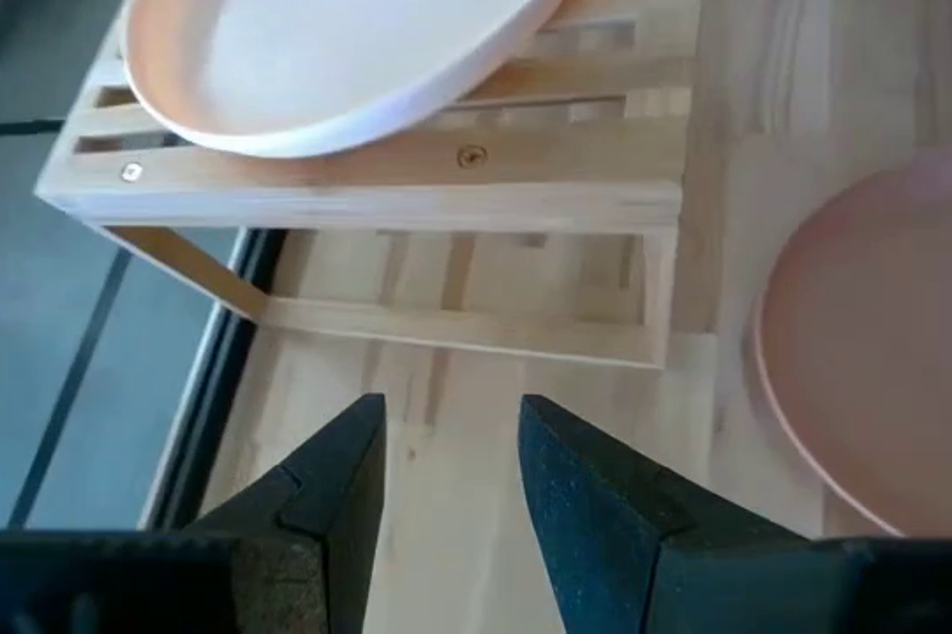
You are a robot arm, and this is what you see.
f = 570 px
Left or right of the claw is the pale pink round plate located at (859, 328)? right
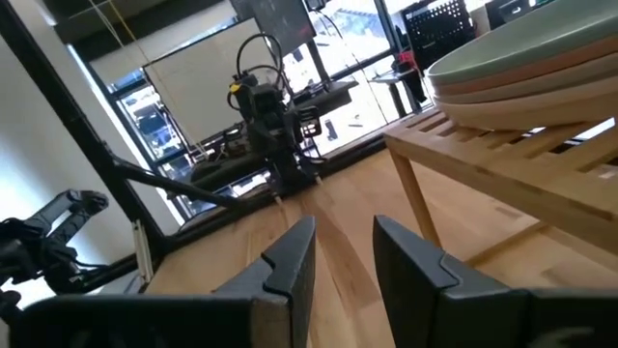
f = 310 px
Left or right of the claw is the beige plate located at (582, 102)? right
